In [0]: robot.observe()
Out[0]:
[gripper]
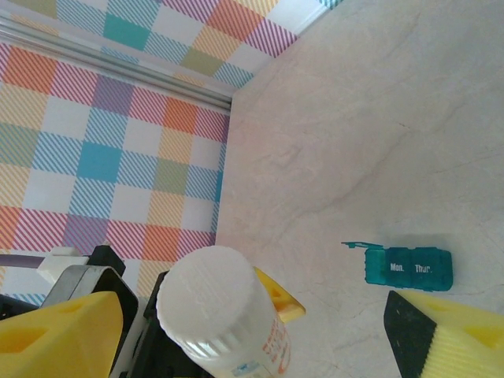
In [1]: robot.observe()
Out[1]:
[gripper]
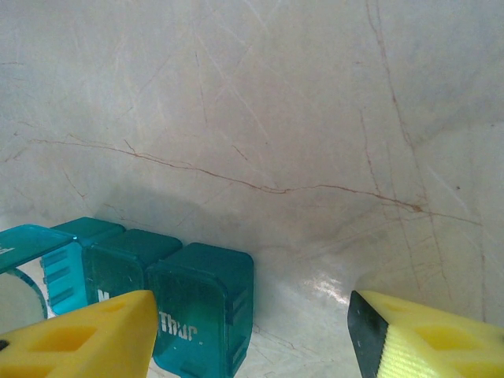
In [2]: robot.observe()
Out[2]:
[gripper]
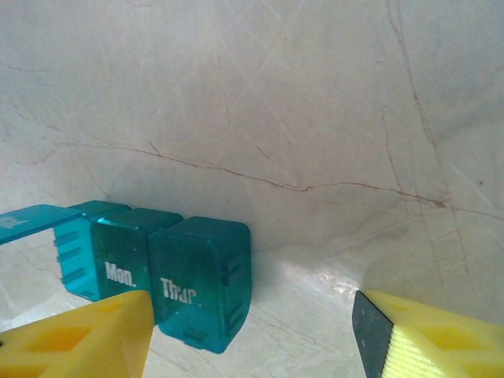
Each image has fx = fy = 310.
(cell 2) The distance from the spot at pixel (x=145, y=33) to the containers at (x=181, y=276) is 0.087 meters.
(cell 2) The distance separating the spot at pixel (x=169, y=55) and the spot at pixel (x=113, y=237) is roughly 0.068 meters.
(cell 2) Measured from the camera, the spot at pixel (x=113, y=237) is 0.110 meters away.
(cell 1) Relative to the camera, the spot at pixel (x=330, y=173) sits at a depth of 0.087 meters.
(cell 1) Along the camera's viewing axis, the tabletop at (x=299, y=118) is 0.088 meters out.
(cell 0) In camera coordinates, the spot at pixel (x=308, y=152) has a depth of 0.515 meters.
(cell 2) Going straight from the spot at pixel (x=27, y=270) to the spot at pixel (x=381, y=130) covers 0.217 meters.
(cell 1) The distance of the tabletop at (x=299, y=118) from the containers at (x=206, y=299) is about 0.058 meters.
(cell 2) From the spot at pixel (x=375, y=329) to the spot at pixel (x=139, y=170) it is 0.102 meters.
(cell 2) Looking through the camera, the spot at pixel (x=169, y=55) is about 0.109 meters away.
